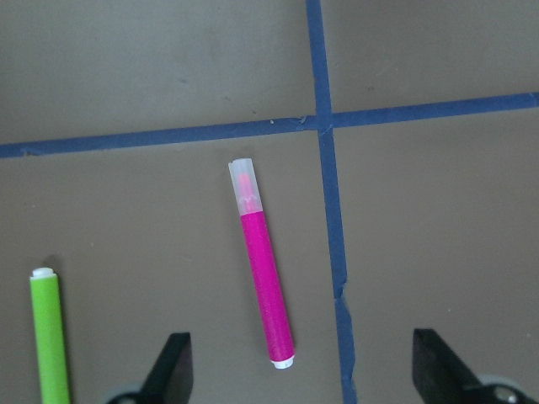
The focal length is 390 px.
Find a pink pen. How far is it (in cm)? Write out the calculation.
Location: (272, 307)
Endpoints: (240, 159), (285, 368)
Size in the image = √((285 − 240)² + (368 − 159)²) = 214 px
Real size ≈ 13.4 cm
Depth = focal length × real size / size in the image = 390 × 13.4 / 214 = 24.4 cm
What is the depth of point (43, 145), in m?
0.267
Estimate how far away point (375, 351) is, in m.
0.249
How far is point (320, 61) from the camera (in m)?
0.261
